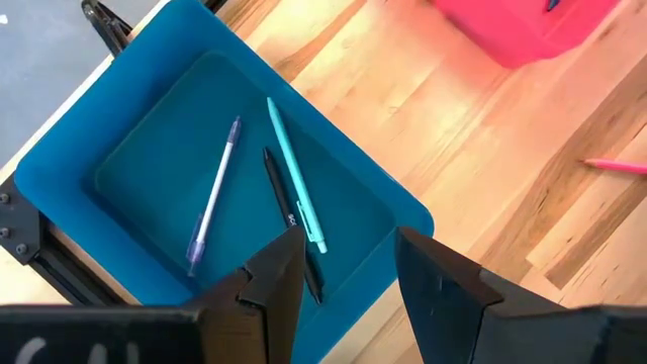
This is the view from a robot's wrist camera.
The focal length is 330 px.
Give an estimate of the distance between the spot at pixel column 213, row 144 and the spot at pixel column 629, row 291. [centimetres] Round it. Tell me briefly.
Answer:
About 41cm.
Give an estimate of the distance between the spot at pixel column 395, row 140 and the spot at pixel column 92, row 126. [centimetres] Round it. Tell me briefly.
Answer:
About 25cm.
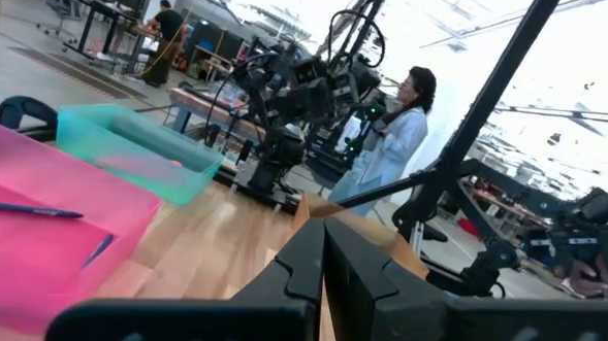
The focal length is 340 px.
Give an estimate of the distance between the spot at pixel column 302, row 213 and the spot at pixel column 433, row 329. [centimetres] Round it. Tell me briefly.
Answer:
About 64cm.
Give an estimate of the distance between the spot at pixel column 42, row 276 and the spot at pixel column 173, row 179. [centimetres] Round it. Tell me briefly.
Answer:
About 27cm.
